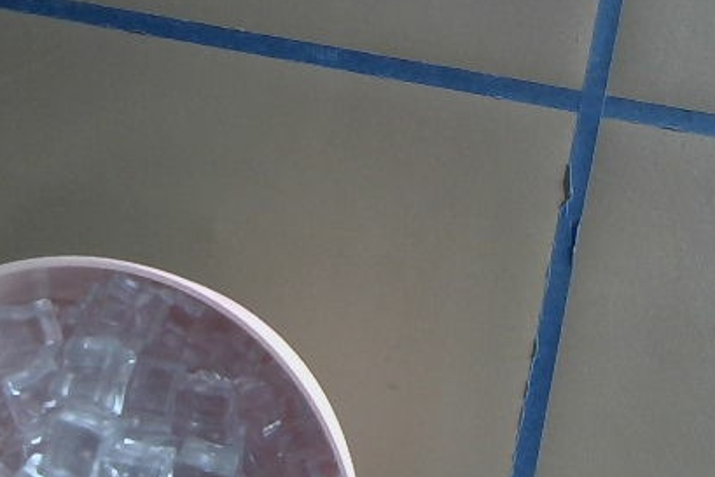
**Question:** How much jaw opening does the ice at (97, 366) require?
a) 2.5 centimeters
b) 3.6 centimeters
**Answer:** a)

**Question:** Guess how far the ice at (97, 366) is from the lens.
a) 63.2 centimeters
b) 15.2 centimeters
c) 31.0 centimeters
**Answer:** c)

